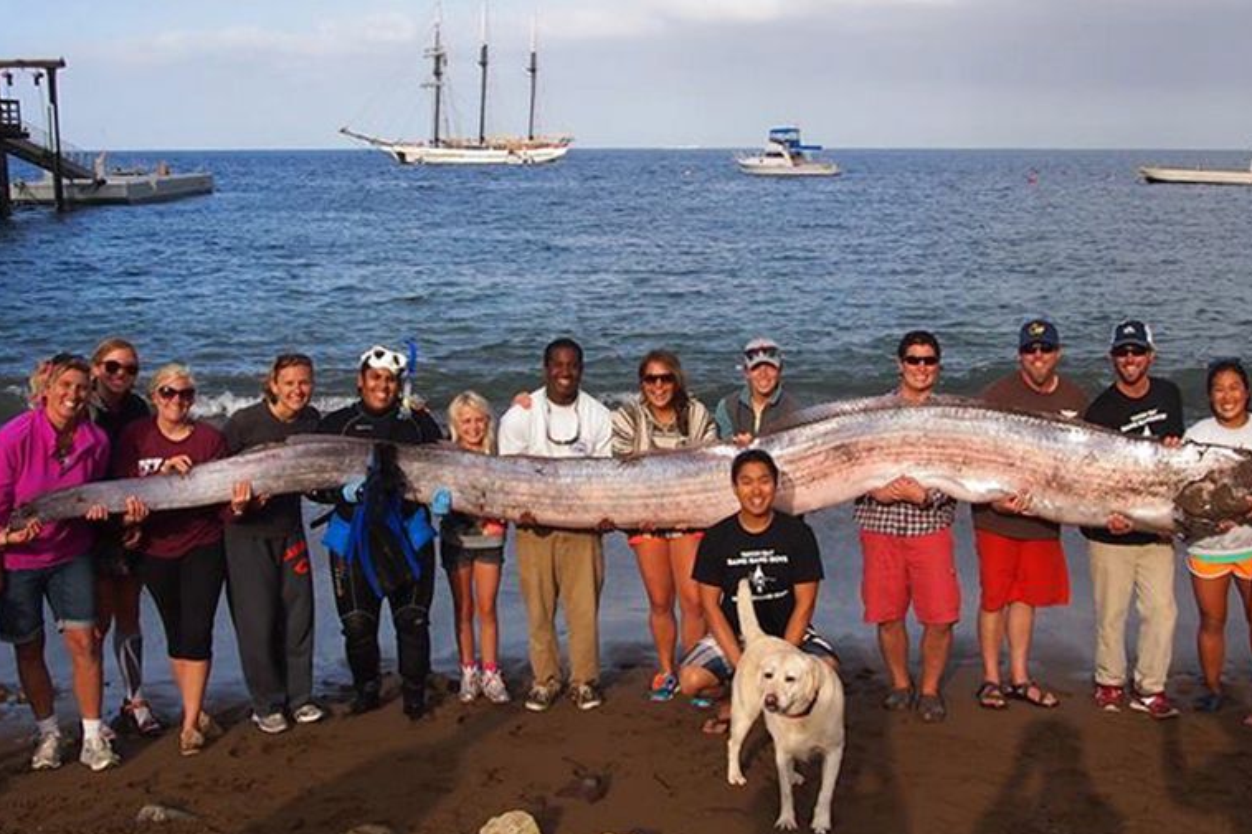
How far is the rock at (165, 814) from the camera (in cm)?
599.2
